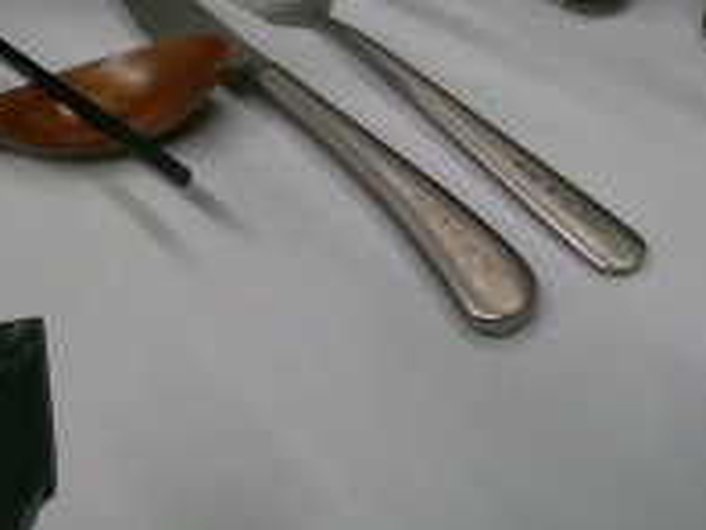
<question>How far does the steel fork seen at (428, 87) lie from the point of view of this shot?</question>
<answer>0.209 m.</answer>
<question>Camera-to-point at (223, 248) range?</question>
<answer>0.182 m.</answer>
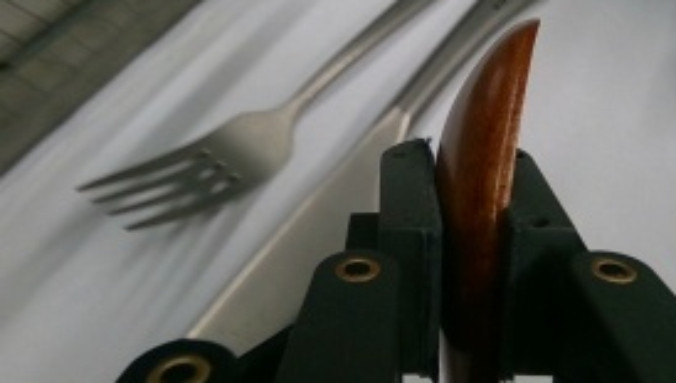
<question>How far does the metal fork seen at (255, 144) lie from the point of view of this shot?</question>
<answer>0.168 m.</answer>
<question>Camera-to-point at (272, 238) range?</question>
<answer>0.156 m.</answer>
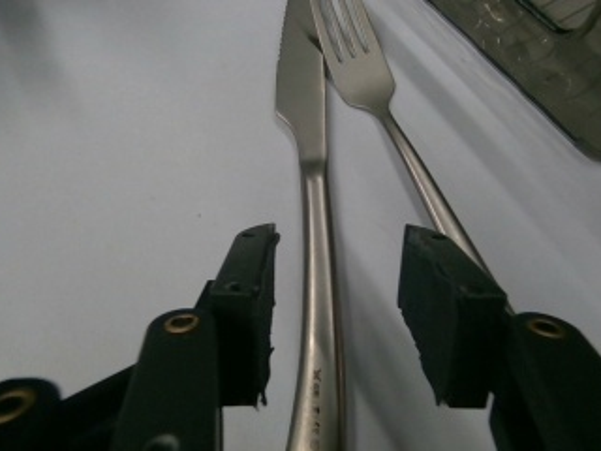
<question>How far does the knife seen at (314, 188) lie from the point of view of this shot?</question>
<answer>0.156 m.</answer>
<question>Camera-to-point at (395, 175) range?</question>
<answer>0.154 m.</answer>
